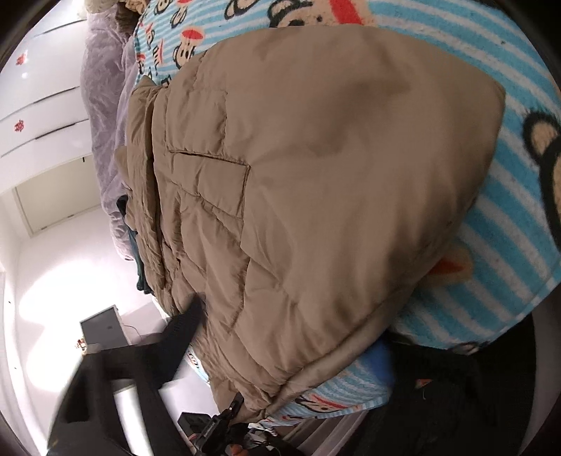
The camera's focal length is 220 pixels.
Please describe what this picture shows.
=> A brown, padded, jacket-like garment lies on a blue striped fabric printed with cartoon figures, with blurred dark gripper parts in the foreground and white surfaces to one side.
What depth would a depth sensor at the camera report for the jacket seen at (316, 193)?
=> About 3.1 inches
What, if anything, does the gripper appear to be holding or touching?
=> Nothing is clearly held; contact is unclear
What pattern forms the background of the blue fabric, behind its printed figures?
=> Horizontal-style light and dark blue stripes
Camera-to-spot at pixel (168, 269) range?
=> About 13.9 inches
